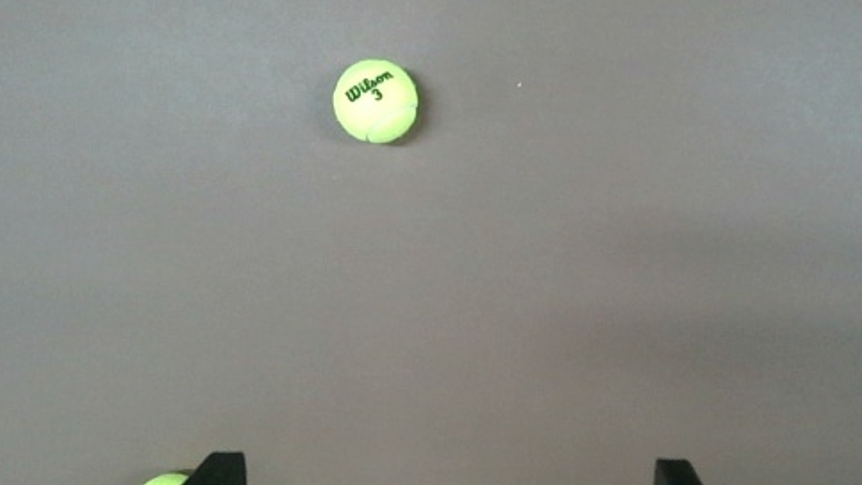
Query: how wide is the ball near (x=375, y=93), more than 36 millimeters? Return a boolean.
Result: true
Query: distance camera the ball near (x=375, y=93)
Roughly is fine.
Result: ~552 millimeters
